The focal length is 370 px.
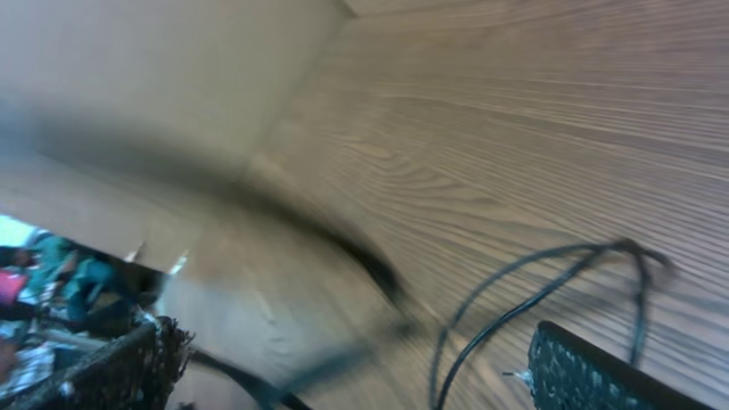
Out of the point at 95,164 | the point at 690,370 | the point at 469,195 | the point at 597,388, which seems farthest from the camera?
the point at 95,164

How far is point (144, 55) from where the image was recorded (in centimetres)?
71.8

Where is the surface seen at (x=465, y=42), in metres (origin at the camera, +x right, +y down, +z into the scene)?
(0.143, -0.220, 0.504)

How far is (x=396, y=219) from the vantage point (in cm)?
43.4

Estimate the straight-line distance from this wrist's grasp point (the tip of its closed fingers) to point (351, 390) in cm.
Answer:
31.2

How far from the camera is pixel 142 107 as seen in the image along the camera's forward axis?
747 millimetres

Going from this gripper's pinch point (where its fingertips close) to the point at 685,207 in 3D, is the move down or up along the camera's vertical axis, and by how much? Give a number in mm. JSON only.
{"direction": "up", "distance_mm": 32}

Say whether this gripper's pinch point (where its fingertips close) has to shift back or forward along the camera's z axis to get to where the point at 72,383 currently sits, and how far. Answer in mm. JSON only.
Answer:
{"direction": "back", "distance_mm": 32}

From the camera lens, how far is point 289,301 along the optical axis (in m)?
0.506

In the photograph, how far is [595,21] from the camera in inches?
14.51

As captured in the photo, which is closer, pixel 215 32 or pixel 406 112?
pixel 406 112

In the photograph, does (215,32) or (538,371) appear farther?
(215,32)

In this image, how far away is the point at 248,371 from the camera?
1.633ft

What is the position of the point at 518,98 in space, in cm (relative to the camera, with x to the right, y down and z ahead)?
(16.8, -11.1, 39.1)

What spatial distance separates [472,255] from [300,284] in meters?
0.257

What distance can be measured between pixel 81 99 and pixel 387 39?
0.590 metres

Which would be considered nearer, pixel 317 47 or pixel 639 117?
pixel 639 117

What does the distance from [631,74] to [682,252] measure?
16.5 centimetres

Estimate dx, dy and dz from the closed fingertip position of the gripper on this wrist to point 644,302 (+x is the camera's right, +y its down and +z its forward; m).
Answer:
(0.184, 0.030, 0.143)

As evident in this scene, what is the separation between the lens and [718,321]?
0.691 ft

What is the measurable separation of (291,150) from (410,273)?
0.440m

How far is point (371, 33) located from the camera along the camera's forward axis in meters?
0.734

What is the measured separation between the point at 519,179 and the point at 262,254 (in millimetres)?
434

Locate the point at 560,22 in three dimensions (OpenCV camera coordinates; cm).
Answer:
(21.9, -19.8, 40.1)

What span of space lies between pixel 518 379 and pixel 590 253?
0.352ft

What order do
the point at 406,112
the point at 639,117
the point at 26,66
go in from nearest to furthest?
the point at 639,117 → the point at 406,112 → the point at 26,66

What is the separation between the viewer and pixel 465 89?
1.503 ft
